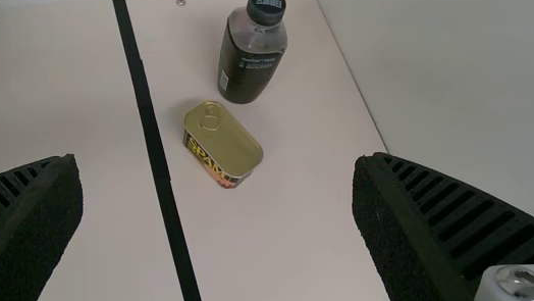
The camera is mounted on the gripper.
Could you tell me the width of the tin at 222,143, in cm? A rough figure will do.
7
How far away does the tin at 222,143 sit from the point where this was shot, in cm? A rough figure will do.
46
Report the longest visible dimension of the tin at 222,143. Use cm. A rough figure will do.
10
